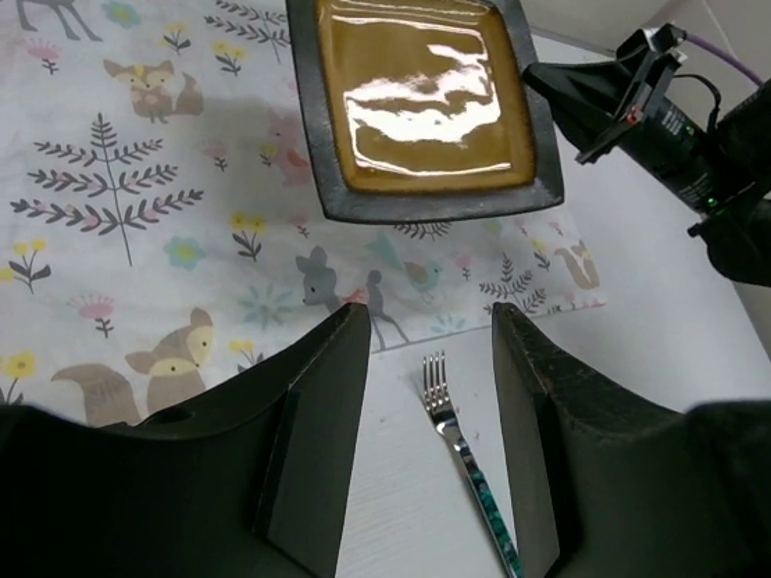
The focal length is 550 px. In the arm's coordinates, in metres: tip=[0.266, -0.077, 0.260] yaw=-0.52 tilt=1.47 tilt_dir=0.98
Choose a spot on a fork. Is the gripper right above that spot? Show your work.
Fork: at (436, 398)
Where the gripper would land: (215, 467)
Gap right in the picture ~ 0.160 m
Gap up in the picture ~ 0.069 m
Picture right, in the arm's axes = (cos(yaw), sin(yaw)) = (cos(-0.52), sin(-0.52)) = (0.868, -0.497)
Picture up, in the arm's axes = (-sin(yaw), cos(yaw)) = (0.497, 0.868)
Move = gap right * picture right + gap up * picture up = 0.160 * (0.868, -0.497) + 0.069 * (0.497, 0.868) = (0.173, -0.020) m
Goal = tip + move = (0.266, -0.077) + (0.173, -0.020) = (0.439, -0.097) m
Length of the move = sqrt(0.173**2 + (-0.020)**2) = 0.174 m
Lined up (within 0.02 m)? 0.174 >= 0.02, so no
